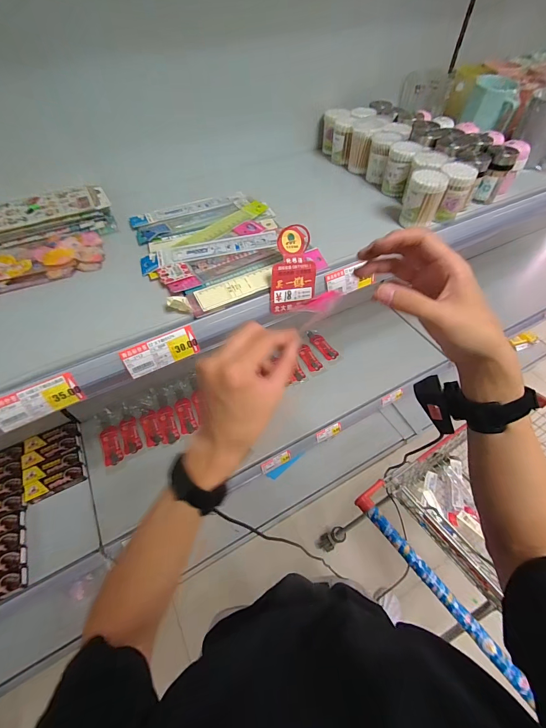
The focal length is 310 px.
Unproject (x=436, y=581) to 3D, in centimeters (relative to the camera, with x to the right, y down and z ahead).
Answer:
(31.2, 41.6, 60.1)

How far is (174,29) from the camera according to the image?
25.67 inches

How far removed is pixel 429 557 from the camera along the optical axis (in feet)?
4.385

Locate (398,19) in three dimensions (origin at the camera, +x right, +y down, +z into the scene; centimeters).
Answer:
(25.3, -69.4, 63.4)

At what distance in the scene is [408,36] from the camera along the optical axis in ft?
2.146

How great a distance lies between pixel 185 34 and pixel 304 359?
33.66 inches

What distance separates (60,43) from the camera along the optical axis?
0.571 m

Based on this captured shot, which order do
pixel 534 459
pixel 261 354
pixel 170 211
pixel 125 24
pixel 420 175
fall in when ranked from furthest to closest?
pixel 125 24 → pixel 170 211 → pixel 420 175 → pixel 534 459 → pixel 261 354

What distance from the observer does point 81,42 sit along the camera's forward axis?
1.938 ft

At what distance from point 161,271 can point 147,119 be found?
509 mm

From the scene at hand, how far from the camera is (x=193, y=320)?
1.318ft

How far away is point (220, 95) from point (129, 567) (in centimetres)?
92.8

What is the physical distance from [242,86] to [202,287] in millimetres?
623

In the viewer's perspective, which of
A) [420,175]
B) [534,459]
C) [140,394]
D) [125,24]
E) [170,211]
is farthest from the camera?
[140,394]

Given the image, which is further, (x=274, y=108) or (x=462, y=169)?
(x=274, y=108)

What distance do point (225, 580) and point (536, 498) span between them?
1180mm

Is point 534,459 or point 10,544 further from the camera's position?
point 10,544

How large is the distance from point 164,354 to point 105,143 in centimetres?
57.8

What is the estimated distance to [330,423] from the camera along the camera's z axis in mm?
965

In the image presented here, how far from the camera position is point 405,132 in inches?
22.70

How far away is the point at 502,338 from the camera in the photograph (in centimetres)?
27.9

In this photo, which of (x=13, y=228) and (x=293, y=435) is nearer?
(x=13, y=228)

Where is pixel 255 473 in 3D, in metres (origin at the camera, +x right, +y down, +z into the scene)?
(-0.052, 0.318, 0.908)
